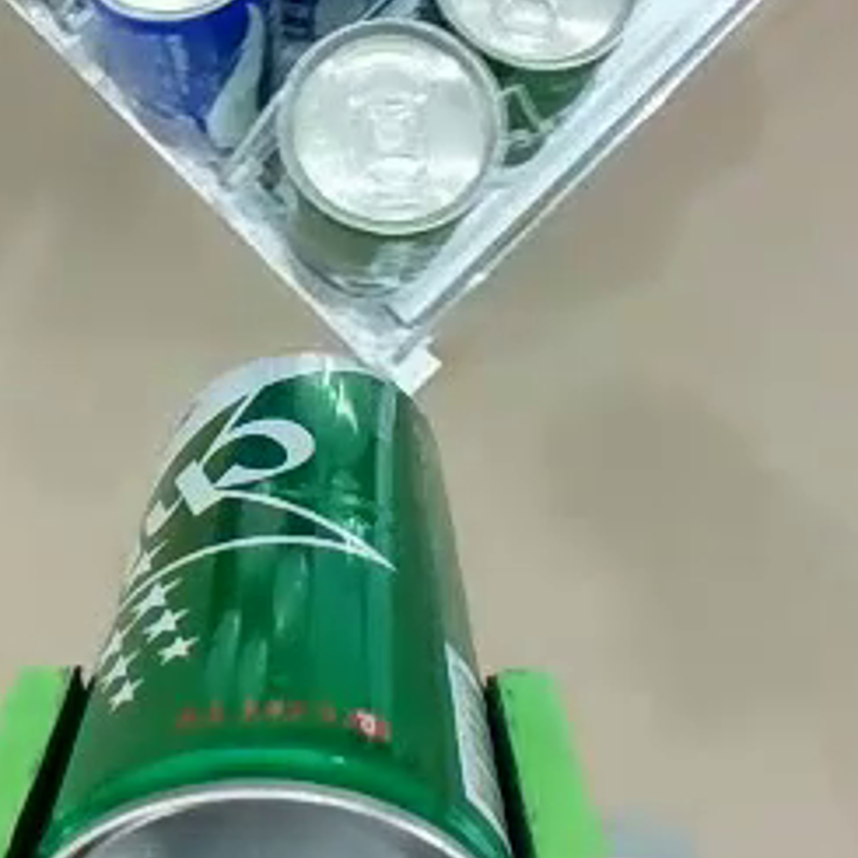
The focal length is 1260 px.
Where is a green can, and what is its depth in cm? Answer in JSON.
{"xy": [278, 607], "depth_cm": 12.6}
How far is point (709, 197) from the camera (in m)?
0.42
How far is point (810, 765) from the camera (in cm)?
40.9
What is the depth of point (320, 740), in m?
0.10
